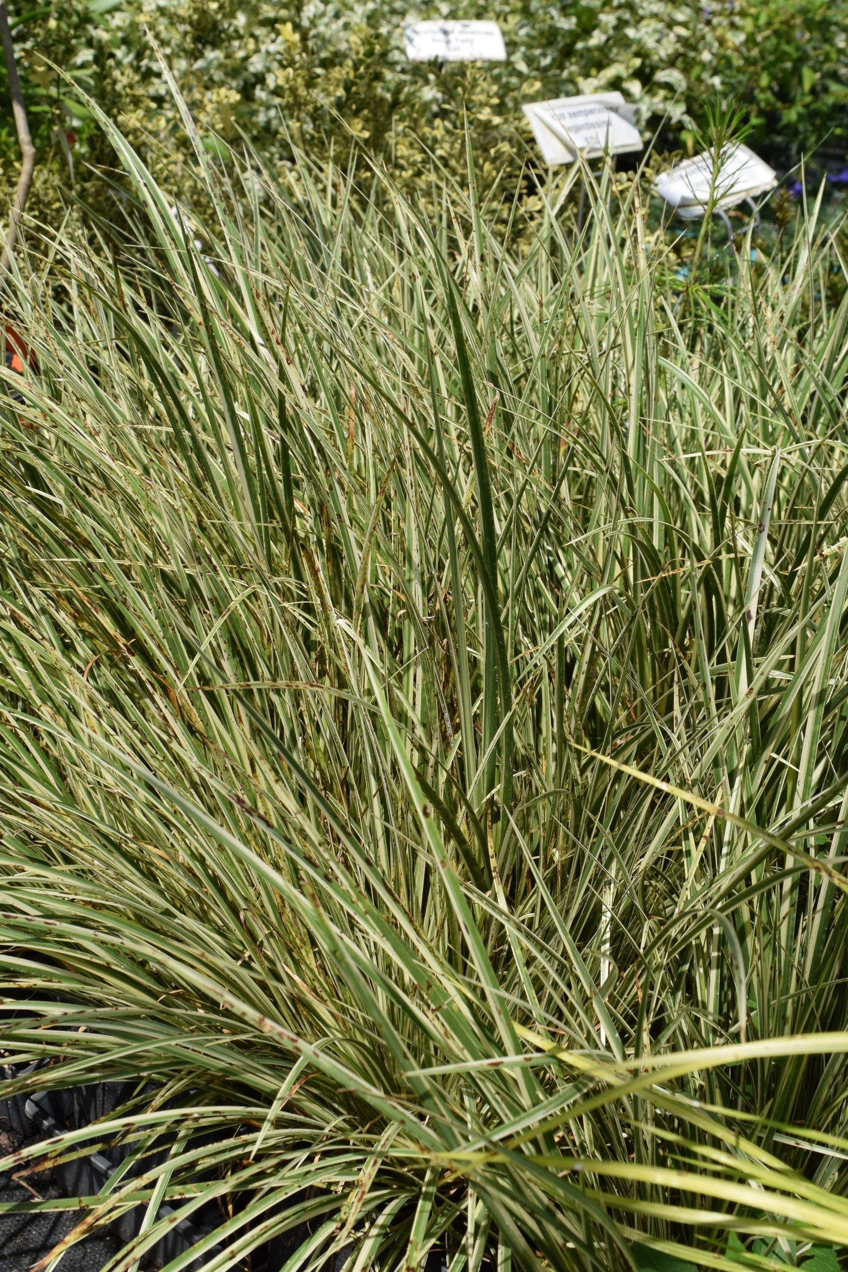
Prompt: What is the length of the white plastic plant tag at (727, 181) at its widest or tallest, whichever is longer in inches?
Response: The overall length of the white plastic plant tag at (727, 181) works out to 3.3 in.

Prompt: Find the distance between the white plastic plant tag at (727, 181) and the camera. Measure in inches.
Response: The distance between the camera and the white plastic plant tag at (727, 181) comes out to 47.1 in.

